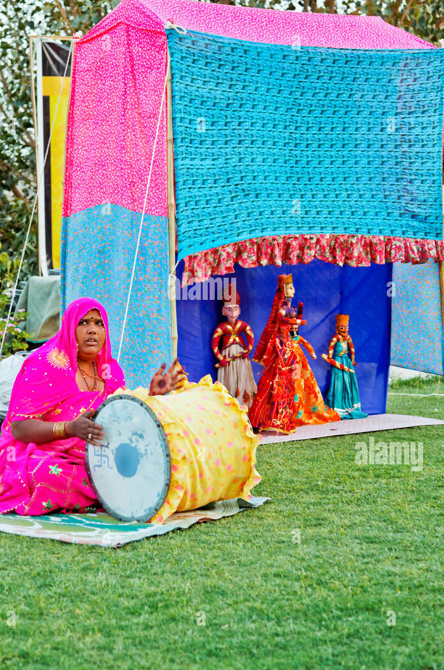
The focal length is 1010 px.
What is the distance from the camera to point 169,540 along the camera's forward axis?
468 cm

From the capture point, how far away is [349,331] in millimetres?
8719

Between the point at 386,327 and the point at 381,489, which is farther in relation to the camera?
the point at 386,327

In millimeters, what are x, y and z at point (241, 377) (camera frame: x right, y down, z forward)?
(144, 322, 7690)

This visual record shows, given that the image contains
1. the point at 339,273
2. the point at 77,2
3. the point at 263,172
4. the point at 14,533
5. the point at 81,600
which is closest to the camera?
the point at 81,600

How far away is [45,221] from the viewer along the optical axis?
26.8 feet

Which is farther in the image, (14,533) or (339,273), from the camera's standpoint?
(339,273)

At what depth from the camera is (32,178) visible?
13.7m

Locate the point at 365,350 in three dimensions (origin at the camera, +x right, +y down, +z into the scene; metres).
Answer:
(1.25, 0.14, 8.80)

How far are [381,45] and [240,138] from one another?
1665 millimetres

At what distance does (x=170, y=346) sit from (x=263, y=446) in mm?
1475

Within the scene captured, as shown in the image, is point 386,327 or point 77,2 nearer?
point 386,327

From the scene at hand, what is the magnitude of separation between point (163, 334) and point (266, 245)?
3.43 feet

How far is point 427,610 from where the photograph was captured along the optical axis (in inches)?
144

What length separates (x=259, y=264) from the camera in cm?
676

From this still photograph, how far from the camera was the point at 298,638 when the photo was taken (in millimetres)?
3397

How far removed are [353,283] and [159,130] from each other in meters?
2.93

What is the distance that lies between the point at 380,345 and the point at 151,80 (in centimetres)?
343

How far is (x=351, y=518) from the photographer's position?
5.06 m

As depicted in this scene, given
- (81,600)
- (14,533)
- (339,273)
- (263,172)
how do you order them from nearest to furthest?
(81,600)
(14,533)
(263,172)
(339,273)

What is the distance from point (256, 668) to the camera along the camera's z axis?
3.14m

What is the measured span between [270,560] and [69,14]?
10.9 meters

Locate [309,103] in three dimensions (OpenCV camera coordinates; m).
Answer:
(0.62, -1.63, 7.12)
